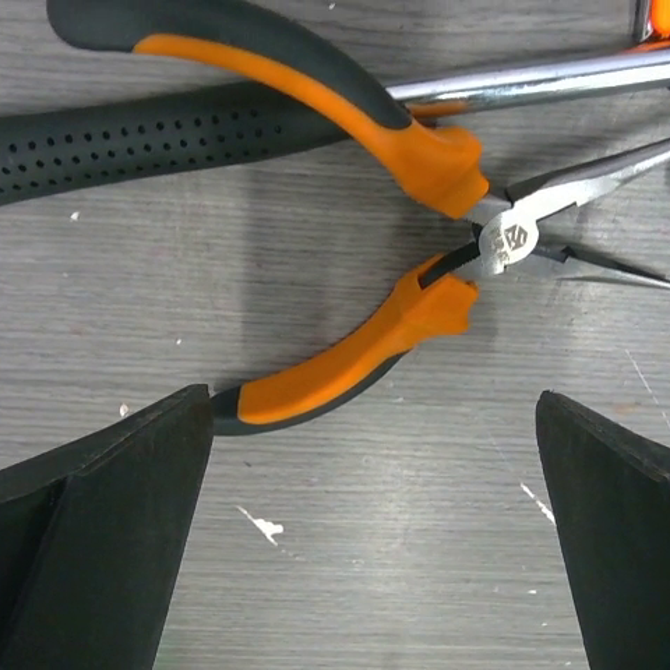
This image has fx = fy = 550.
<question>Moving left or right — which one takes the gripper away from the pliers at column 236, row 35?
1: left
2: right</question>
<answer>2: right</answer>
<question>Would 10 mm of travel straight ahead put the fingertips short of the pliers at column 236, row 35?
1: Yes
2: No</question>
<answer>1: Yes</answer>
